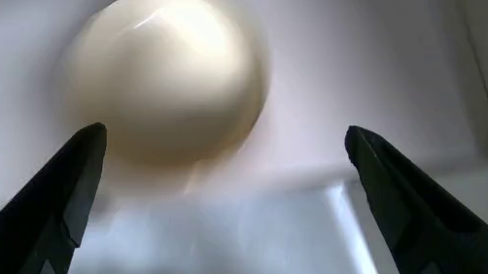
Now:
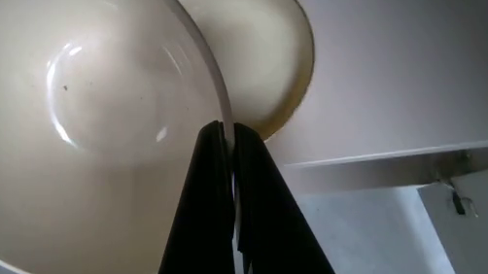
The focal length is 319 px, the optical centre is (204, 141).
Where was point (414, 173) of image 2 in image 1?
hidden
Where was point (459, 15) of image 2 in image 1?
[385, 45]
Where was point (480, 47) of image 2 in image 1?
[402, 75]
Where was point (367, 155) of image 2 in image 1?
[310, 171]
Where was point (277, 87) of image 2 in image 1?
[227, 103]
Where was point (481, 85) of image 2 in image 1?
[402, 110]
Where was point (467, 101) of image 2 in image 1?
[391, 123]
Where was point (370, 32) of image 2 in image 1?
[312, 54]
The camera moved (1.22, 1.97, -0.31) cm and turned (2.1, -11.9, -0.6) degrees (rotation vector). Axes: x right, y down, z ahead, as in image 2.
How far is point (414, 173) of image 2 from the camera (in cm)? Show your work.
Same point in image 1: hidden, so can't triangulate
Depth ~ 40.9 cm
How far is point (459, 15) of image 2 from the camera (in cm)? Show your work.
Same point in image 1: (385, 45)
Lens distortion: small
Corrected for the turn = (385, 45) rotated by (-2.1, 11.9, 0.6) degrees = (484, 46)
Parallax in y = 46 - 15 = 31 px
Pixels from centre = 46 - 141 = -95 px
Depth = (focal length * move down - pixels from centre * move ahead) / parallax = (319 * 1.97 - (-95) * (-0.31)) / 31 = (628.43 - 29.45) / 31 = 598.98 / 31 = 19.3 cm
